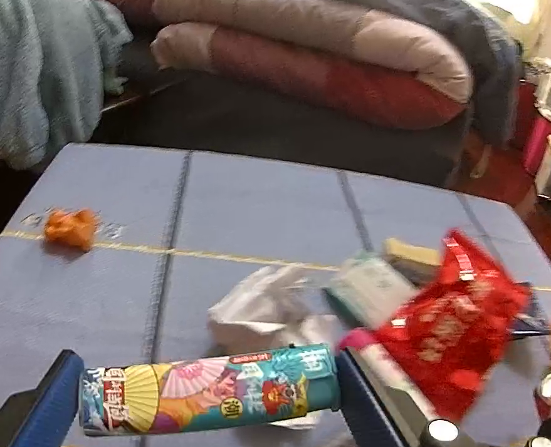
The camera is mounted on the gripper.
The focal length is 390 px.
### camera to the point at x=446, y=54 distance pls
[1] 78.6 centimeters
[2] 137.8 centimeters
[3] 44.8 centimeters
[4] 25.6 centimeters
[3] 44.8 centimeters

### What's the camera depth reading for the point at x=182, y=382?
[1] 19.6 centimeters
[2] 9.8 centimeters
[2] 9.8 centimeters

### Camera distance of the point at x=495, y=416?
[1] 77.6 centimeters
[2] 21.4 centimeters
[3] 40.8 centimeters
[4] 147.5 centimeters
[2] 21.4 centimeters

